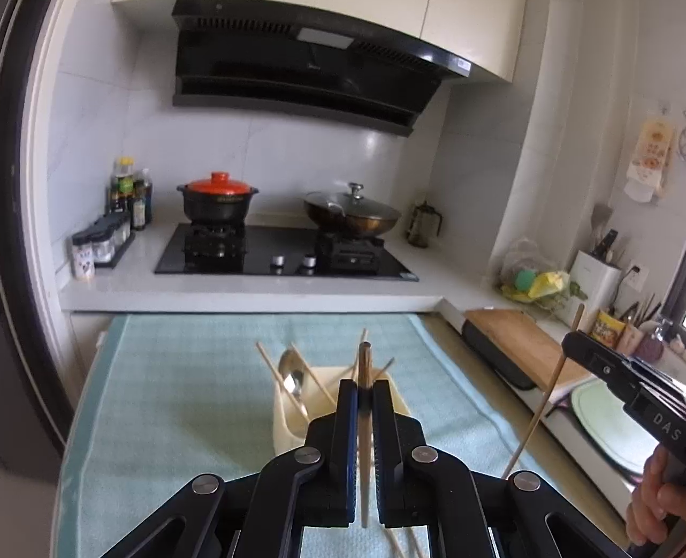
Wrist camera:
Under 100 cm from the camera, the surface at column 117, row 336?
Yes
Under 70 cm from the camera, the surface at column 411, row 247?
No
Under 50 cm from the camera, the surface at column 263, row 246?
No
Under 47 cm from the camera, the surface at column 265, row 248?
No
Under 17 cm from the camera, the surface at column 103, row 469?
No
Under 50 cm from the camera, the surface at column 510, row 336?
No
